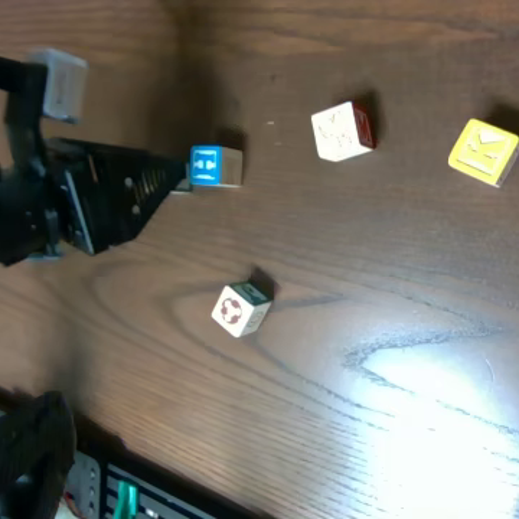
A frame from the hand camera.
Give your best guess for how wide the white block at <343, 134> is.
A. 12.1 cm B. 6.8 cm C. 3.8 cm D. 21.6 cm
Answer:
C
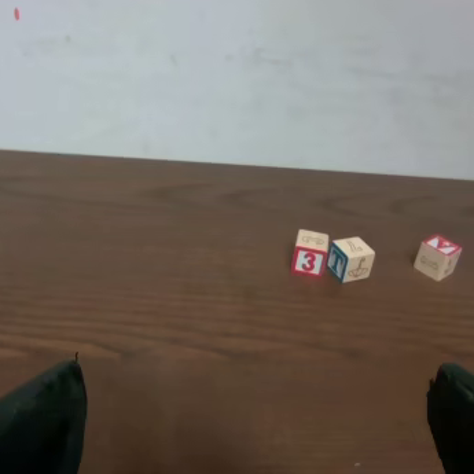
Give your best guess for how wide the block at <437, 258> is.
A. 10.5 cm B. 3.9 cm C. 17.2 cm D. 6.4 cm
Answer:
B
